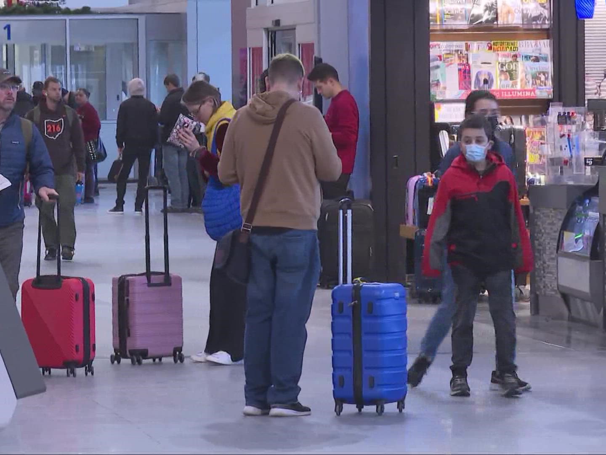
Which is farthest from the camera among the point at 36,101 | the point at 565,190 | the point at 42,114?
the point at 36,101

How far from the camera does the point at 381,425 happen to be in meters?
12.5

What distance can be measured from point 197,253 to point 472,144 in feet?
48.5

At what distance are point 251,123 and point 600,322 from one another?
20.3 ft

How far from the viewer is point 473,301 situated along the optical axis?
13865 mm

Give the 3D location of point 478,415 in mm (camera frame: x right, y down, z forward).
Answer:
(802, 860, 12896)

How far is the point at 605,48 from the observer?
2398cm

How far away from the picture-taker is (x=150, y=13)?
165ft

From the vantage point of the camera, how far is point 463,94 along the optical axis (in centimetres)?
2358

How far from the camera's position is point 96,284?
2326 centimetres

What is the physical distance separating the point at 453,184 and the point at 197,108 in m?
2.64

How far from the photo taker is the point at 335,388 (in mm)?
12839

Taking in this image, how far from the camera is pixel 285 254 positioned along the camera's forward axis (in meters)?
12.6

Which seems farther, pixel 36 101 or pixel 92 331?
pixel 36 101

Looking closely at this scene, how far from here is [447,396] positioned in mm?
13894

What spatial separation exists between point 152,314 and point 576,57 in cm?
868

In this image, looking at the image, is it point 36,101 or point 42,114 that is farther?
point 36,101

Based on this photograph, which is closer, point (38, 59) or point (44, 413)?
point (44, 413)

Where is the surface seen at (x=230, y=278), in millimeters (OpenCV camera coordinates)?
(-329, 230, 12754)

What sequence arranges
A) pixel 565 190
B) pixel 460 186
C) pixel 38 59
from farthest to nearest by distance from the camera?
pixel 38 59
pixel 565 190
pixel 460 186

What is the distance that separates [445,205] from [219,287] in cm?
259

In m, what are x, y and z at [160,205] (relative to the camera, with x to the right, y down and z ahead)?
(-2.07, -0.32, 40.97)

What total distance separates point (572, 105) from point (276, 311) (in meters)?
11.4
